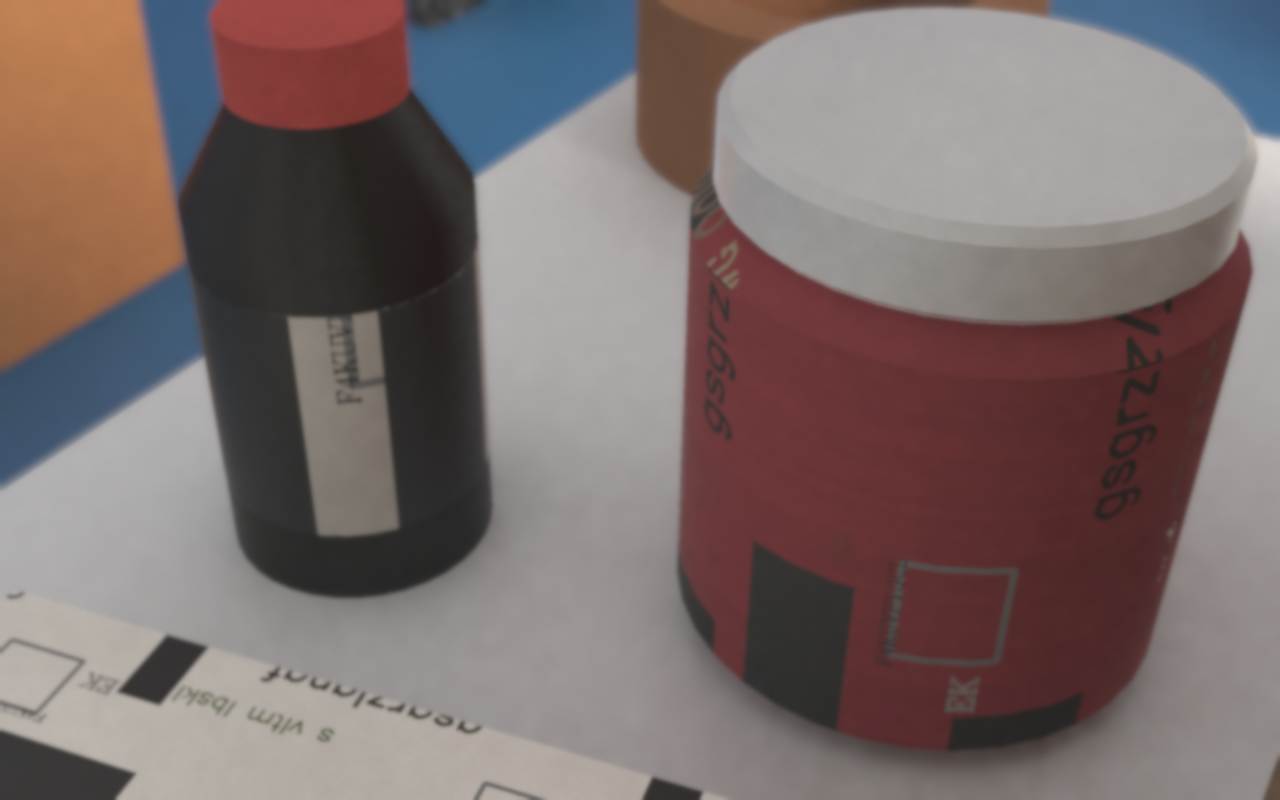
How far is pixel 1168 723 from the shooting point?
263 millimetres

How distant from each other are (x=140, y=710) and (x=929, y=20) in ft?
0.54

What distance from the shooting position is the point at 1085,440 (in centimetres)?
21.5

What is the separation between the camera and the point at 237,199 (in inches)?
9.66

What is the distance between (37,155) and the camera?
138.3 cm

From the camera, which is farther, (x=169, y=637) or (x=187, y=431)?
(x=187, y=431)

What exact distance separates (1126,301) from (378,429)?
12.4cm

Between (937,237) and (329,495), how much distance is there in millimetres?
121

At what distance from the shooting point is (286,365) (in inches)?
10.05

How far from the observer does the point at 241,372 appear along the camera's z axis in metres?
0.26

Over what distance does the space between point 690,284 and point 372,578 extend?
85mm

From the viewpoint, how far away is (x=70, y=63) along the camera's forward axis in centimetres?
138.3

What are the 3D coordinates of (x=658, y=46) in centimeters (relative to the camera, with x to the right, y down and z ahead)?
(0.5, -9.1, 40.1)

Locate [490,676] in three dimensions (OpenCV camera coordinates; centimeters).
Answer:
(-2.6, 4.8, 26.9)

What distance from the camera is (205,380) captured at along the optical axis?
34.0 cm

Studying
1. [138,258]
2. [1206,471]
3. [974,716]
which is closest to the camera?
[974,716]

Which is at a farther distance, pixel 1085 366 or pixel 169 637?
pixel 169 637

